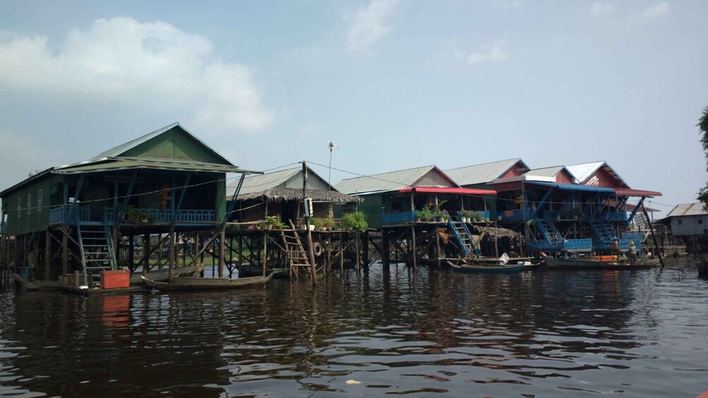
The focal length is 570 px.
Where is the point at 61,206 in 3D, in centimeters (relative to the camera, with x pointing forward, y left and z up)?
(2566, 1322, -32)

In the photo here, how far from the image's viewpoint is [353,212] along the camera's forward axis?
136ft

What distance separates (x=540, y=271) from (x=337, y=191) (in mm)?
14381

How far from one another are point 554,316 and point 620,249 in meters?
33.7

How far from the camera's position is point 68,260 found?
96.2ft

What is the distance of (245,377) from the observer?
9336mm

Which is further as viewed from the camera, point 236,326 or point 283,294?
point 283,294

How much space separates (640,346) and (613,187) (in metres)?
43.6

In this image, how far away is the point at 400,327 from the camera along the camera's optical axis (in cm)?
1441

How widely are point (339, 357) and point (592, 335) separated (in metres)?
5.99

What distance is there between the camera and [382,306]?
19.0m

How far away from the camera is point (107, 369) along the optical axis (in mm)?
10016

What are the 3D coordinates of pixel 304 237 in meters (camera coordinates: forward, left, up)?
(34.75, 3.05, -2.33)

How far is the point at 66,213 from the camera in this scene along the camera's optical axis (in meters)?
25.2

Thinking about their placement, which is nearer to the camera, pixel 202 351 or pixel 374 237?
pixel 202 351

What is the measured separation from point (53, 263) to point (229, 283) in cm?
1167

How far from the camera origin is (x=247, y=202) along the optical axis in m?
34.8

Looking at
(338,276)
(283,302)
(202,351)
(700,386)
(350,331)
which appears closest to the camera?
(700,386)

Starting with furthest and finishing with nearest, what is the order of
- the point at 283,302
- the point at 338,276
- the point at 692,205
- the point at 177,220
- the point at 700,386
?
the point at 692,205, the point at 338,276, the point at 177,220, the point at 283,302, the point at 700,386

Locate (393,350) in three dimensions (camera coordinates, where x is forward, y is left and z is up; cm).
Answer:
(1147, -79, -307)

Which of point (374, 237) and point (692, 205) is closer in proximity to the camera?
point (374, 237)

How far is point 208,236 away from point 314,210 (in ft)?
22.7

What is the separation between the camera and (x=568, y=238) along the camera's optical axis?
158 ft
